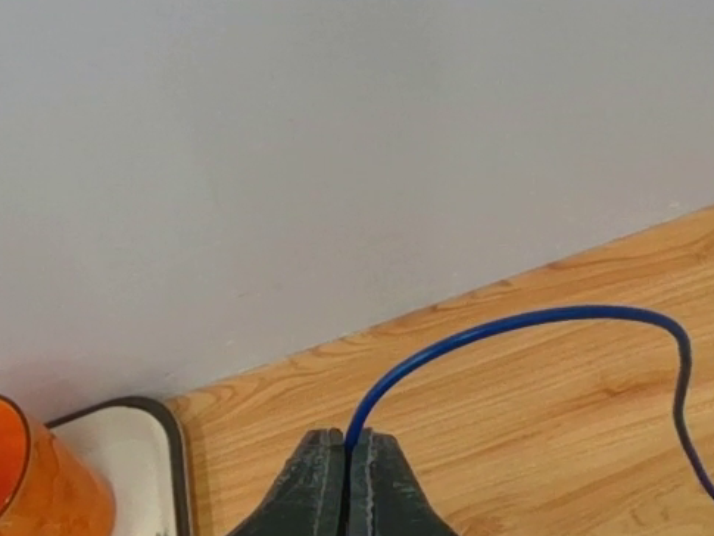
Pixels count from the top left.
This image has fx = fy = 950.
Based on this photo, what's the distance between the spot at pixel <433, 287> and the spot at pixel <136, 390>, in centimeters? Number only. 18.3
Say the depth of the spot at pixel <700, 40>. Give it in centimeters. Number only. 42.8
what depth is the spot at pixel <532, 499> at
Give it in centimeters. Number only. 44.8
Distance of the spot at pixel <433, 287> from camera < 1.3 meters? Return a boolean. True
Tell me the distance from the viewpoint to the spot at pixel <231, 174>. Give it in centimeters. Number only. 43.8
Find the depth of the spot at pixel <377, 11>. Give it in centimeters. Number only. 38.7
